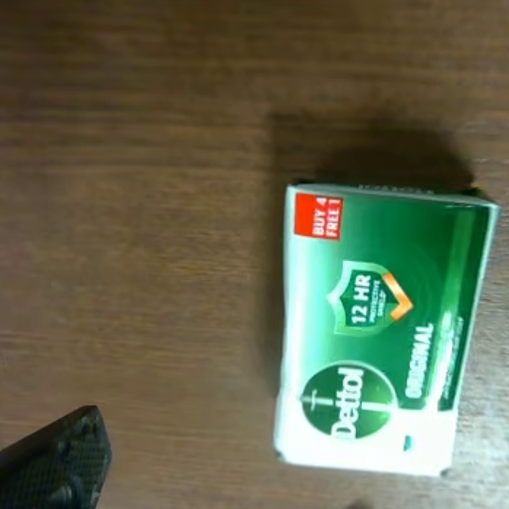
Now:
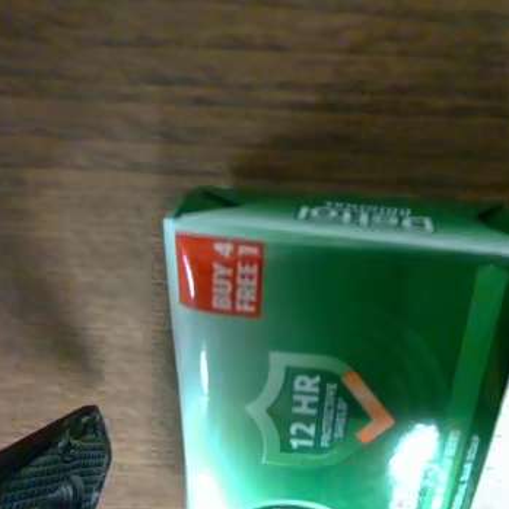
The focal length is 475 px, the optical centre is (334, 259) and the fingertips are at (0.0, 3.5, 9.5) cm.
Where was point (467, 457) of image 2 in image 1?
[456, 332]
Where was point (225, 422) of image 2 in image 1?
[313, 306]
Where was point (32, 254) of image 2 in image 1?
[188, 221]
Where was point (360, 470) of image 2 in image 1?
[392, 339]
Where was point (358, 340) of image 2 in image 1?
[392, 254]
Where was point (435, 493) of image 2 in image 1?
[437, 356]
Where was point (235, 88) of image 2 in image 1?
[318, 121]
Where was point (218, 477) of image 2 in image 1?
[305, 345]
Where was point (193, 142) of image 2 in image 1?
[291, 152]
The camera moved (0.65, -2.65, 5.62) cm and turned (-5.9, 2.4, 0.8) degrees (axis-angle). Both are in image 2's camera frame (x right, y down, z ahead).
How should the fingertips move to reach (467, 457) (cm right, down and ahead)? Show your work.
Same point in image 1: (456, 332)
Lens distortion: small
Corrected for the turn = (456, 332) rotated by (5.9, -2.4, -0.8) degrees = (435, 281)
Parallax in y = 281 - 457 = -176 px
Pixels from centre = 281 - 259 = 22 px
Depth = (focal length · move down - pixels from centre · move ahead) / parallax = (475 · (-2.65) - 22 · 5.62) / (-176) = (-1258.75 - 123.64) / (-176) = -1382.39 / (-176) = 7.9 cm
Right of the camera = (x - centre x) · depth / focal length = (467 - 334) · 7.9 / 475 = 2.2 cm
Down from the camera = (y - centre y) · depth / focal length = (457 - 259) · 7.9 / 475 = 3.3 cm
Offset = (right, down, depth) - fingertips = (2.2, 3.3, 7.9) - (0.0, 3.5, 9.5) = (2.2, -0.2, -1.6) cm
Would the fingertips close on that exact spot? maybe
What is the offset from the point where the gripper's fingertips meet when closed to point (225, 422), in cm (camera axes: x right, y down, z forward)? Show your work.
Same point in image 1: (313, 306)
Lens distortion: small
Corrected for the turn = (313, 306) rotated by (5.9, -2.4, -0.8) degrees = (293, 257)
Parallax in y = 257 - 422 = -165 px
Pixels from centre = 257 - 259 = -2 px
Depth = (focal length · move down - pixels from centre · move ahead) / parallax = (475 · (-2.65) - (-2) · 5.62) / (-165) = (-1258.75 - (-11.24)) / (-165) = -1247.51 / (-165) = 7.6 cm
Right of the camera = (x - centre x) · depth / focal length = (225 - 334) · 7.6 / 475 = -1.7 cm
Down from the camera = (y - centre y) · depth / focal length = (422 - 259) · 7.6 / 475 = 2.6 cm
Offset = (right, down, depth) - fingertips = (-1.7, 2.6, 7.6) - (0.0, 3.5, 9.5) = (-1.7, -0.9, -1.9) cm
Would the fingertips close on that exact spot? maybe
